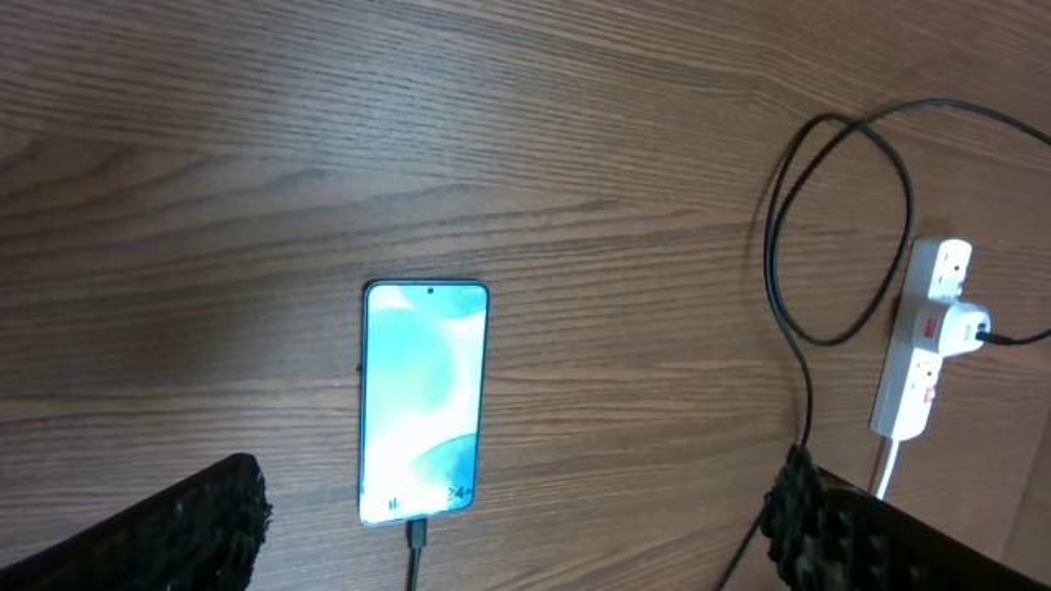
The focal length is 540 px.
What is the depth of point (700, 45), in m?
0.36
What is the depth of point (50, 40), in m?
0.23
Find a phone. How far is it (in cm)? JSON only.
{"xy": [424, 322], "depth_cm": 31.9}
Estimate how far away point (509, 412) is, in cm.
37.0
